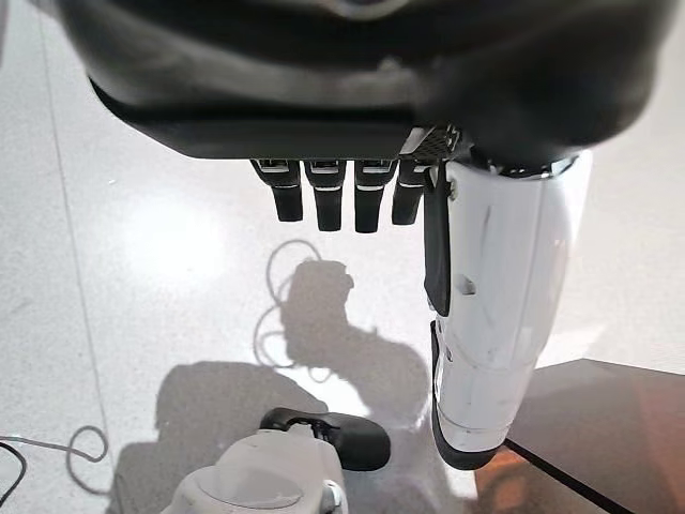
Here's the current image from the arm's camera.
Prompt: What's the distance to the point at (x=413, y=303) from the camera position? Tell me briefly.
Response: Somewhere near 540 millimetres.

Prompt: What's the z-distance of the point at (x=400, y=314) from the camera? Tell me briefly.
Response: The depth is 533 millimetres.

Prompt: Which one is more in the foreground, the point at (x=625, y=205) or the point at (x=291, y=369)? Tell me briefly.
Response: The point at (x=291, y=369) is closest.

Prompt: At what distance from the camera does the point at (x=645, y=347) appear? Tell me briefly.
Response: 546 millimetres, roughly.

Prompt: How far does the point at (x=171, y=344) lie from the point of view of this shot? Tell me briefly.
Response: Looks like 492 millimetres.

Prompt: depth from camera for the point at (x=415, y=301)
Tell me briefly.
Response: Somewhere near 542 millimetres.

